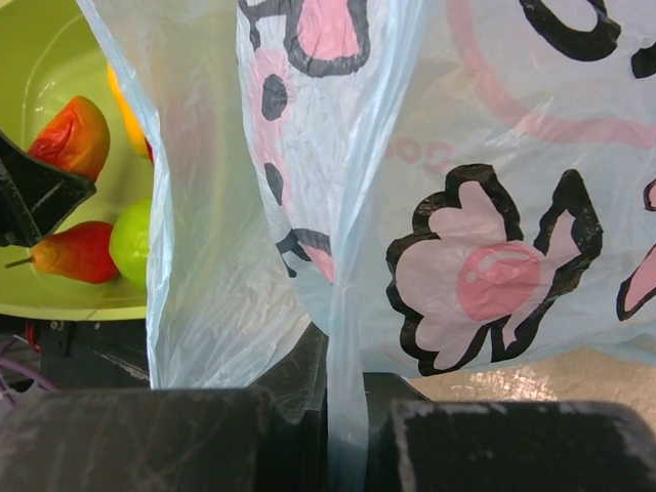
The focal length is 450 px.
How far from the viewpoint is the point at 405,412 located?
34mm

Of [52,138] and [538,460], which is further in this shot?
[52,138]

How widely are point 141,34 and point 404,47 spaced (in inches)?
6.06

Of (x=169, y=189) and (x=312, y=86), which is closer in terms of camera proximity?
(x=312, y=86)

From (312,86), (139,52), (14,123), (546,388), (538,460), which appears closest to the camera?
(538,460)

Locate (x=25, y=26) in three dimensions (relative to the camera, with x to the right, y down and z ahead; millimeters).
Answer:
(-286, -207, 426)

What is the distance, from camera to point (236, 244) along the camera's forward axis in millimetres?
232

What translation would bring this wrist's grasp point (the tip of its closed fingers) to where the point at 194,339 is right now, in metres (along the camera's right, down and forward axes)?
(-0.066, 0.017, 0.067)

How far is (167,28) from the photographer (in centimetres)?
19.8

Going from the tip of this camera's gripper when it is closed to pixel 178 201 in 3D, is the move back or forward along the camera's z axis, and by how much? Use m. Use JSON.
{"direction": "forward", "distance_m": 0.066}

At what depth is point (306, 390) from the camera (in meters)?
0.083

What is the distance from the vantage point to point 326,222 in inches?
3.62

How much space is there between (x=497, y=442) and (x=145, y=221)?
0.333 metres

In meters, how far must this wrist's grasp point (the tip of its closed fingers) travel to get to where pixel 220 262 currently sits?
0.100

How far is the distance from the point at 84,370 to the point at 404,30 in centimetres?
49.5

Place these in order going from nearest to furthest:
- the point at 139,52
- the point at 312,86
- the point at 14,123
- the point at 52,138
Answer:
the point at 312,86, the point at 139,52, the point at 52,138, the point at 14,123

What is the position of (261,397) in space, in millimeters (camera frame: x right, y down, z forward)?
(-5, 12, 36)

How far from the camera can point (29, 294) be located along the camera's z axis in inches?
17.03

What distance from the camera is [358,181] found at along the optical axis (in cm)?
8.7

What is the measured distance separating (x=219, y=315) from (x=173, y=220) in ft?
0.166

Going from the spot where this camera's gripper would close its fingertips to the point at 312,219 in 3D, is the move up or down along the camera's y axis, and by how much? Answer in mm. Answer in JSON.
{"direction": "up", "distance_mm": 34}

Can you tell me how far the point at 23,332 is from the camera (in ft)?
1.649

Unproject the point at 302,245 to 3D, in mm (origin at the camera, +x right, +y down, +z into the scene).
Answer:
(-5, 0, 96)

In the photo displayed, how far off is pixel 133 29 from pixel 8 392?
0.511 meters

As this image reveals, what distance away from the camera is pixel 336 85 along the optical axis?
0.087m

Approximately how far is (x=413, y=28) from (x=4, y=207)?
0.327m

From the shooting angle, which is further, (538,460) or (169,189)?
(169,189)
